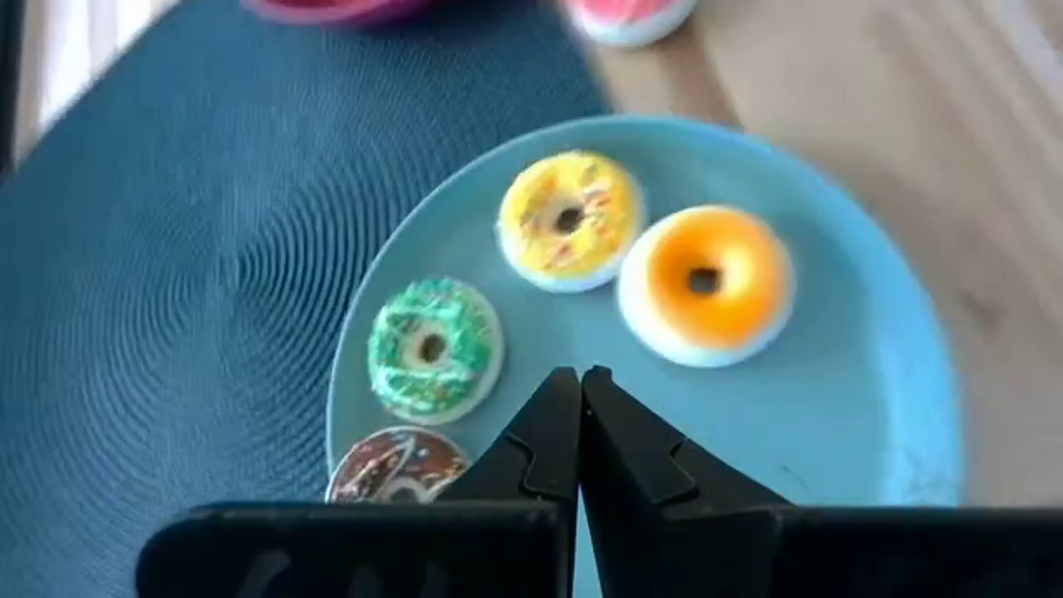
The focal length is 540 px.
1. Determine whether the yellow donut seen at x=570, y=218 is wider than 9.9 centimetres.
No.
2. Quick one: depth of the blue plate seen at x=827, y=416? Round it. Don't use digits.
Sixteen centimetres.
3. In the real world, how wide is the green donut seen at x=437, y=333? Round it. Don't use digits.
Five centimetres.
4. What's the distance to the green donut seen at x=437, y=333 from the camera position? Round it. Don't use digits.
Nineteen centimetres.
